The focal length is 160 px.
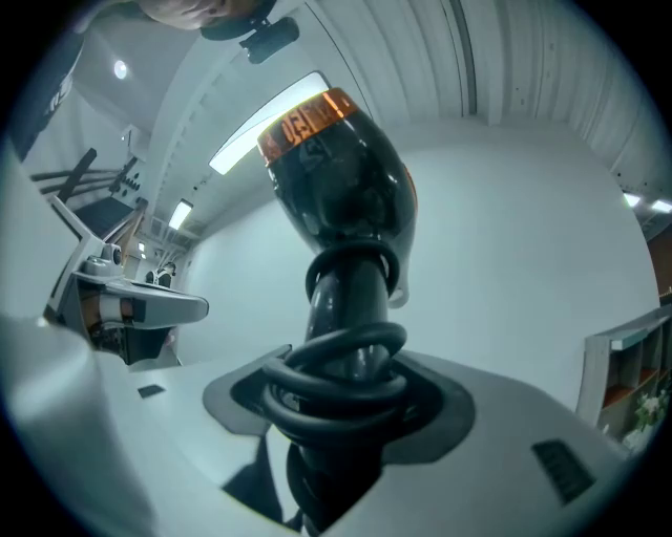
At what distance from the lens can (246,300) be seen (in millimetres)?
1094

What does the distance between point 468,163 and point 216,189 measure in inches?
102.52

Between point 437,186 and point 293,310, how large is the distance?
1.00 metres

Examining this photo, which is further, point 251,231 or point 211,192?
point 211,192

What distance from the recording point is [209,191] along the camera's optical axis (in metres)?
1.72

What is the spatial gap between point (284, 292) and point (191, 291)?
2.08 m

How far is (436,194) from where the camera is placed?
0.66 m

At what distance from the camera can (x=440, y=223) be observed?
60.5 centimetres

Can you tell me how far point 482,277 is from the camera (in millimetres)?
459

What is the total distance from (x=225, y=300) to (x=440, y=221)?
1683 mm

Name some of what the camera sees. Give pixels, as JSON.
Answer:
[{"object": "handle", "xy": [353, 316]}]

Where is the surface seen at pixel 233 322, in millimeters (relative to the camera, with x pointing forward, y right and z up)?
(1091, -821, -438)

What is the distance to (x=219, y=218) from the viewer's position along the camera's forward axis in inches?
84.70

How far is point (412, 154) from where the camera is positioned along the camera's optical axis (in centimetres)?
81.4

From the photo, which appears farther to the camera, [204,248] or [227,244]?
[204,248]

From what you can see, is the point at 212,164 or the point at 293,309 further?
the point at 212,164

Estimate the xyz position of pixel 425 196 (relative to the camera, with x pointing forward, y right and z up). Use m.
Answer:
(0.681, 0.433, 0.347)

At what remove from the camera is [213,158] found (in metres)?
0.96
